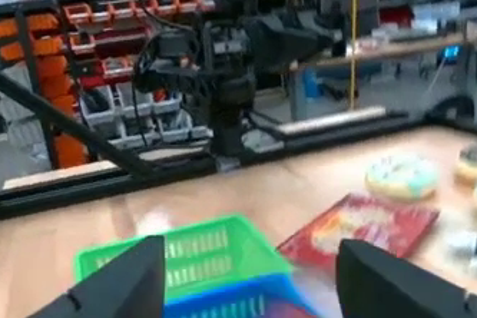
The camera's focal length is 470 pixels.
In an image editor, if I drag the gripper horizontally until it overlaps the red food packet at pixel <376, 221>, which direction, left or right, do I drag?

Right

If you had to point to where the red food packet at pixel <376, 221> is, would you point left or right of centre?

Right

